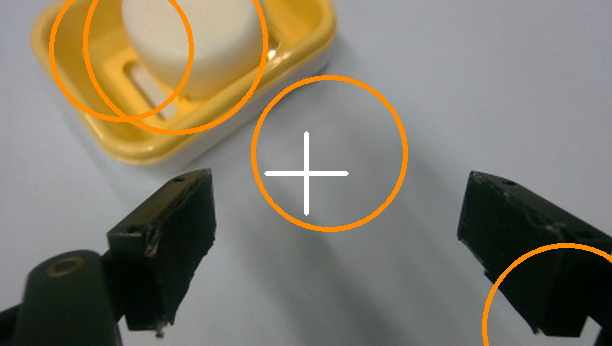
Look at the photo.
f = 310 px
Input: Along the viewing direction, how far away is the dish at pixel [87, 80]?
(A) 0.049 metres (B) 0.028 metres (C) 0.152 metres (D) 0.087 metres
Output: C
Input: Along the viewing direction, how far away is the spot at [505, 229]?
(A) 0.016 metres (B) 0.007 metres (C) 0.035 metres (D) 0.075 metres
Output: D
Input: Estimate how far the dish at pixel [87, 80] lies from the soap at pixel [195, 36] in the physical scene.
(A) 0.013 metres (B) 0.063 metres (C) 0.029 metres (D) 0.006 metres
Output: B
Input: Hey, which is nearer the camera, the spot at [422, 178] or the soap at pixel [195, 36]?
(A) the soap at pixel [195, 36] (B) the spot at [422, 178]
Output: A
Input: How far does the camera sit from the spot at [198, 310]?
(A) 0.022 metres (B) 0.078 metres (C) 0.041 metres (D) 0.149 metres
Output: D
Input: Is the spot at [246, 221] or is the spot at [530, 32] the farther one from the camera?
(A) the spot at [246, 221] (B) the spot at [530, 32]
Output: B
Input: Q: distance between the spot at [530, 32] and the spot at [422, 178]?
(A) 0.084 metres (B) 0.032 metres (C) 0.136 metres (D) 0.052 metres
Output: C
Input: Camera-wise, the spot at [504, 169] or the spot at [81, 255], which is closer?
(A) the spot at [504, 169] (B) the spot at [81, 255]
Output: B
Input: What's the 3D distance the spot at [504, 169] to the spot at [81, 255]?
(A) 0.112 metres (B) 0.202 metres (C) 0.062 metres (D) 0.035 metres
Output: B
